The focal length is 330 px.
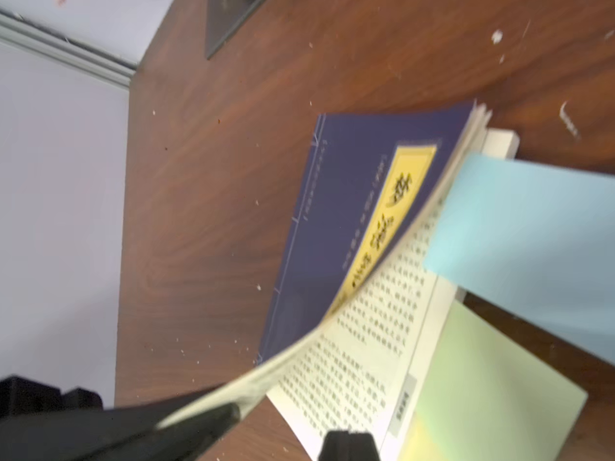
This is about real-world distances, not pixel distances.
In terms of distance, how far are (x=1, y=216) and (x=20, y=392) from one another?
0.553 metres

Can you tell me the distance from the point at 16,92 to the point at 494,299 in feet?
2.595

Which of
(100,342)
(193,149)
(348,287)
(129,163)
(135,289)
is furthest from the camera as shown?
(129,163)

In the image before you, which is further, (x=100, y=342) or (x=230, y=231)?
(x=100, y=342)

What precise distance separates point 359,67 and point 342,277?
0.127m

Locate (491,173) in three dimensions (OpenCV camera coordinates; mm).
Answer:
(81, -23, 140)

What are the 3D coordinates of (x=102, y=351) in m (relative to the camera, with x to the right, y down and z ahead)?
(-0.370, 0.208, 0.613)

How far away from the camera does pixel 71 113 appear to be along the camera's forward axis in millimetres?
662

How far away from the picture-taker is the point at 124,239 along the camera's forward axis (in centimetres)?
64.8

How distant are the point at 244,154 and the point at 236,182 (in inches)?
1.01

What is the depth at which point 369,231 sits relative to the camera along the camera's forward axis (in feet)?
0.613

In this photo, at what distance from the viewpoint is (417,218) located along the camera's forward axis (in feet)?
0.533

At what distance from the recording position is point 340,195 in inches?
8.32

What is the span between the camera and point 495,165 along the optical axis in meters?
0.139

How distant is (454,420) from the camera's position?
0.135 metres

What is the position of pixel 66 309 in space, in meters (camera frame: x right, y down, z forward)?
(-0.416, 0.131, 0.596)

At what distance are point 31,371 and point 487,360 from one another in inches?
27.21

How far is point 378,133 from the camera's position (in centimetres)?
19.5

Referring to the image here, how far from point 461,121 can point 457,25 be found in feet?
0.168

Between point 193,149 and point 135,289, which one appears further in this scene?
point 135,289

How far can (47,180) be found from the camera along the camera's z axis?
0.618m

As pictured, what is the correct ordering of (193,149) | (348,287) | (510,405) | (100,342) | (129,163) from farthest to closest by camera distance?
1. (129,163)
2. (100,342)
3. (193,149)
4. (348,287)
5. (510,405)

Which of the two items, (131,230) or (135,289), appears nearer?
(135,289)
